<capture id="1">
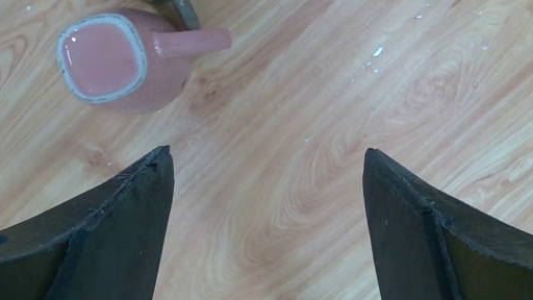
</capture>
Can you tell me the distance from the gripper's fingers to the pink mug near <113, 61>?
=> 11.4 cm.
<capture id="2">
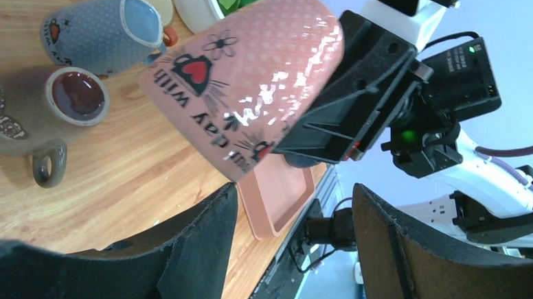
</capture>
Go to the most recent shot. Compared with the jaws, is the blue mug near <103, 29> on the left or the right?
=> Left.
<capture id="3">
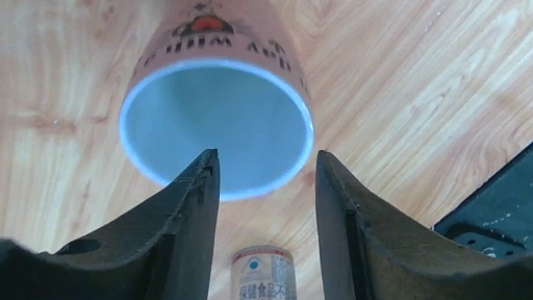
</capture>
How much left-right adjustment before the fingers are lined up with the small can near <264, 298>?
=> 0.3 cm left.
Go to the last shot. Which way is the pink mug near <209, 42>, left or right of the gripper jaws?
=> Left.
